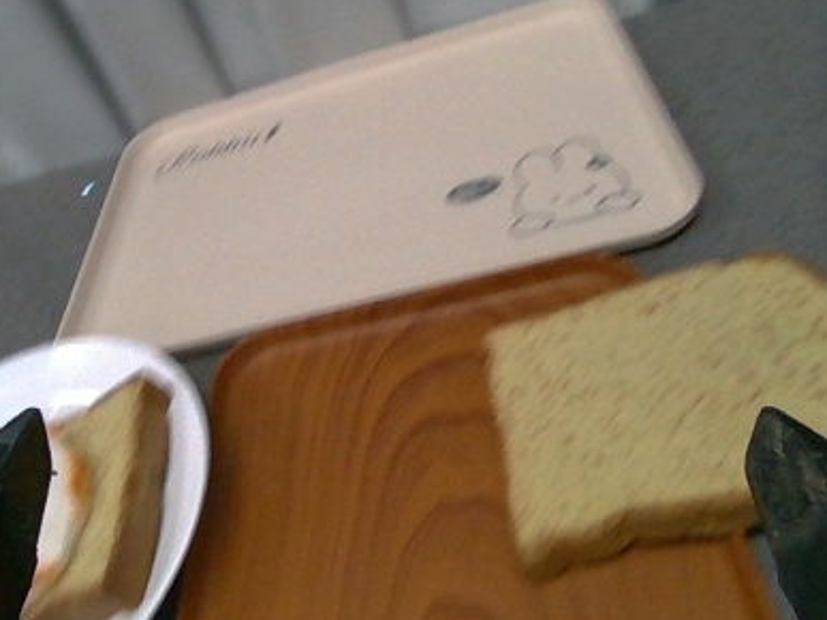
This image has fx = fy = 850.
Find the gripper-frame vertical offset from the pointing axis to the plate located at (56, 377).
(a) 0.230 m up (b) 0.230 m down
b
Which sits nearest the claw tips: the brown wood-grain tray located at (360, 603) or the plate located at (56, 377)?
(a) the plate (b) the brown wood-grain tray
b
